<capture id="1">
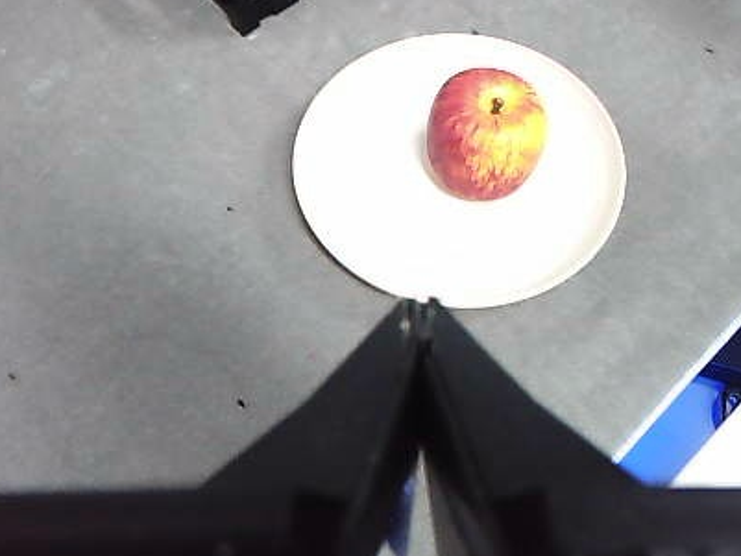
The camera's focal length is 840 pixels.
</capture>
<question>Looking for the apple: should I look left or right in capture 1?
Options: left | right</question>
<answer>right</answer>
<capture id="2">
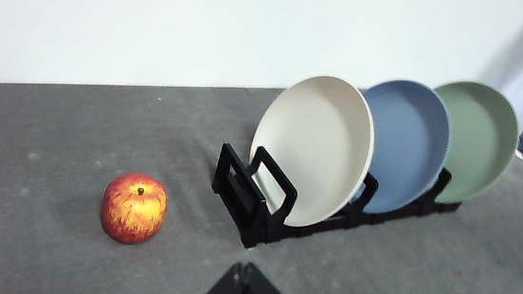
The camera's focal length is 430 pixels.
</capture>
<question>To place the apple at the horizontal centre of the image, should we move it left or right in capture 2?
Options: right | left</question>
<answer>right</answer>
